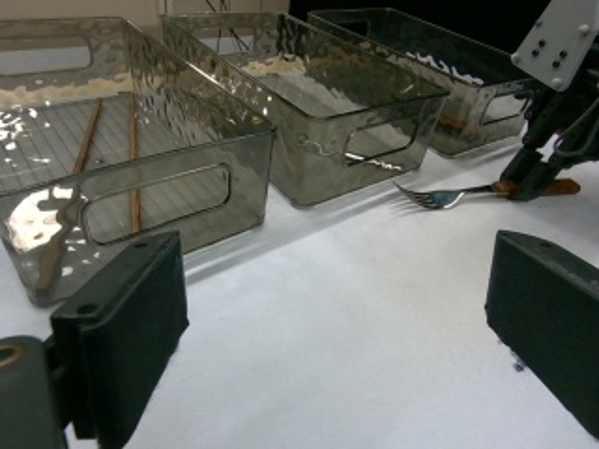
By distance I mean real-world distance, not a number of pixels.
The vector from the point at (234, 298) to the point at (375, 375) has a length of 90mm.
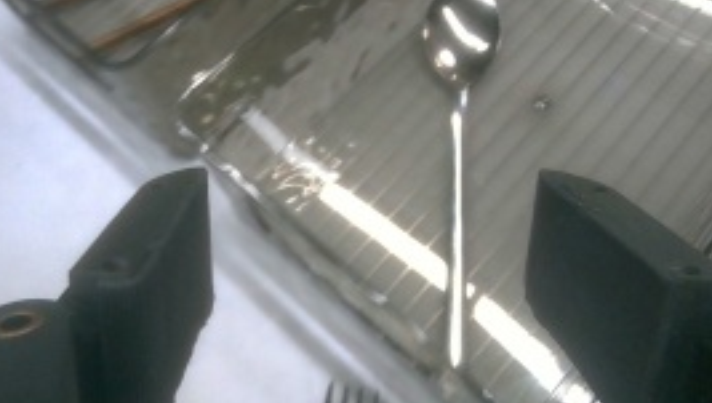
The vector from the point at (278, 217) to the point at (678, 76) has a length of 191mm.
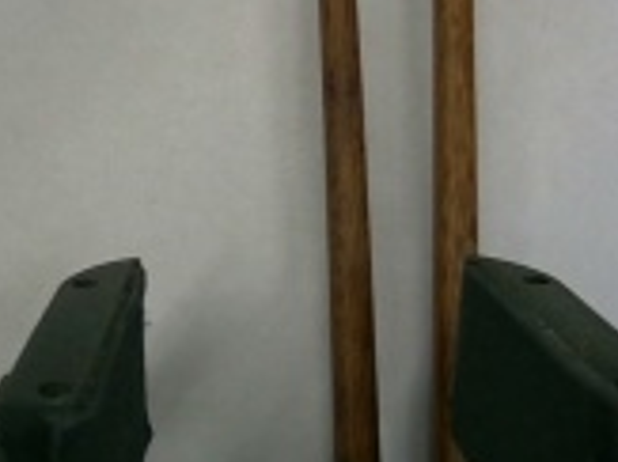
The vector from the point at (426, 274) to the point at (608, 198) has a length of 33mm.
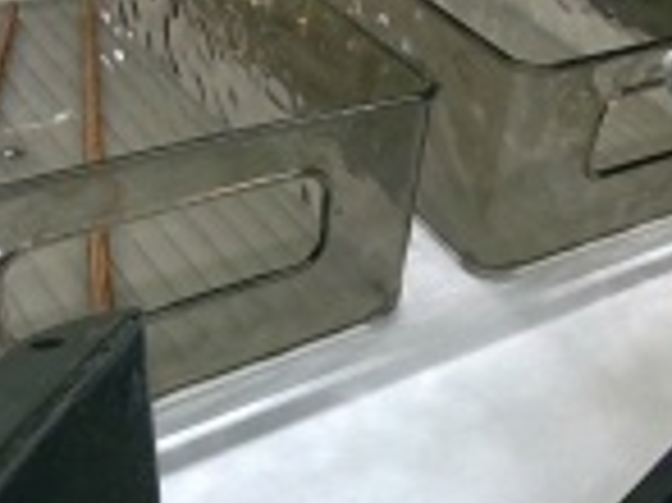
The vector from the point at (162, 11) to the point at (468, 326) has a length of 191mm.
